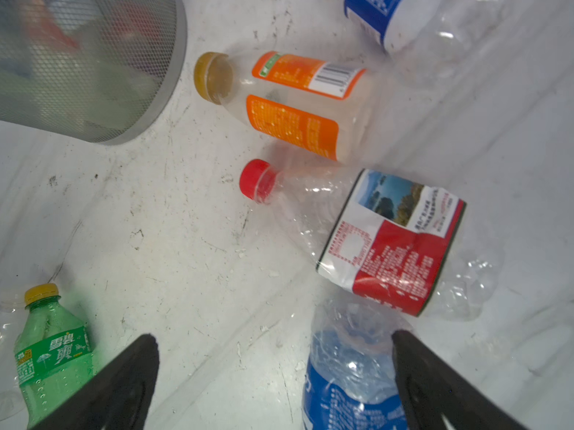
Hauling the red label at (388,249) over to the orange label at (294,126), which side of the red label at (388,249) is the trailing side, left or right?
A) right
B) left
A)
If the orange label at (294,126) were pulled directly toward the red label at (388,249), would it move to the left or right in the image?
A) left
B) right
B)
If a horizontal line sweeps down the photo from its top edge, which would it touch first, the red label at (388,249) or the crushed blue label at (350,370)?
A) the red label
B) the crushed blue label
A)
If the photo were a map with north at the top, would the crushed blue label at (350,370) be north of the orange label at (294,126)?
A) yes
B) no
B)
